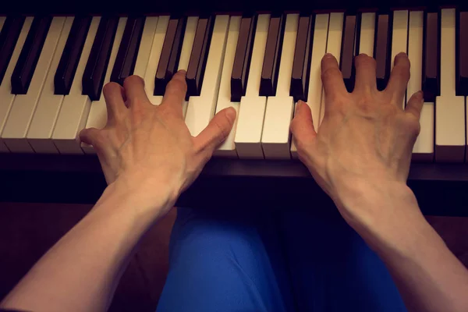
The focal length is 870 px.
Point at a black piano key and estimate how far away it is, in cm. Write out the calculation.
Location: (431, 56)
Edge pixels: (430, 101), (431, 12)
Apparent size = √((431 - 430)² + (101 - 12)²) = 89 px
True size ≈ 7.9 cm
Distance = focal length × true size / apparent size = 870 × 7.9 / 89 = 77.2 cm
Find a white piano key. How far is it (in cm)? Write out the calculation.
Location: (449, 99)
Edge pixels: (448, 8), (449, 161)
Apparent size = √((449 - 448)² + (161 - 8)²) = 153 px
True size ≈ 13.0 cm
Distance = focal length × true size / apparent size = 870 × 13.0 / 153 = 73.9 cm
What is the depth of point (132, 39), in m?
0.85
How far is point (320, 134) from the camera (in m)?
0.74
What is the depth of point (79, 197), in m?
0.87
